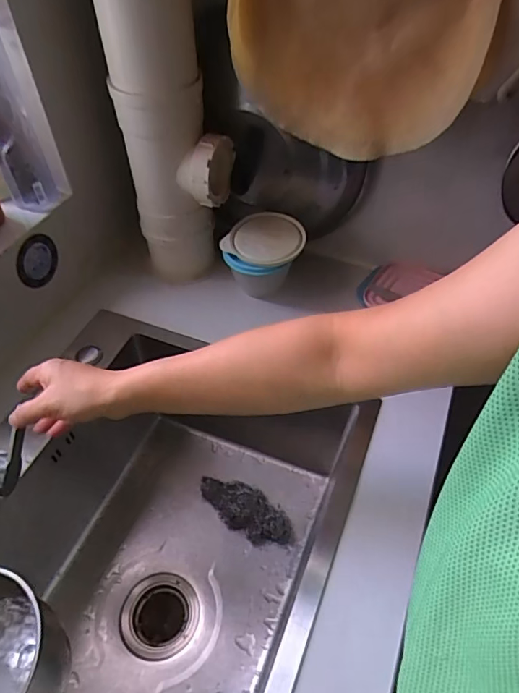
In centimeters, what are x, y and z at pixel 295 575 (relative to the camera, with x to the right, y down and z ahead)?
(5.3, 33.4, 66.8)

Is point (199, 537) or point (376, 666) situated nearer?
point (376, 666)

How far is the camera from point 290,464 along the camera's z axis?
0.796m

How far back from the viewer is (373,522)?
528 millimetres

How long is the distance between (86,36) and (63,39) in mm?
26

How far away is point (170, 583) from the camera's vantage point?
2.239 feet

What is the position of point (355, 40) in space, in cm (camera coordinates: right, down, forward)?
(9.9, -31.3, 50.0)

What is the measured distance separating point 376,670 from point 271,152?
25.87 inches

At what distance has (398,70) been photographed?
49.1 centimetres

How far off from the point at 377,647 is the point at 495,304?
38.4 centimetres

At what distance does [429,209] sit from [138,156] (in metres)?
0.467

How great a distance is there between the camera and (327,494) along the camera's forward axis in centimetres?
75.6

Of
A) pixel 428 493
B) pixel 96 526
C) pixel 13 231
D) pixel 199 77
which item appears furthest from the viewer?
pixel 96 526

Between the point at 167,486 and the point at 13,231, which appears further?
the point at 167,486

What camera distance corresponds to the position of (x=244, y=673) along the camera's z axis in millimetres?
596

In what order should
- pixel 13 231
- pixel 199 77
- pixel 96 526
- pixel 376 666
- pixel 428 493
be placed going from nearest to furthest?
1. pixel 376 666
2. pixel 428 493
3. pixel 199 77
4. pixel 13 231
5. pixel 96 526

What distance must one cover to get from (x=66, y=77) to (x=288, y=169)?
312 millimetres

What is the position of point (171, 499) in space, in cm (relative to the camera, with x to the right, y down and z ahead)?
(-14.4, 25.3, 76.5)

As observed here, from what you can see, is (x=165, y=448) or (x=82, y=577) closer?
(x=82, y=577)

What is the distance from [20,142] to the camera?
636 mm

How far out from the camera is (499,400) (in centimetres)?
26.4

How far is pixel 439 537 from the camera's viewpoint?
1.112 ft

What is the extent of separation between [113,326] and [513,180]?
0.568 m
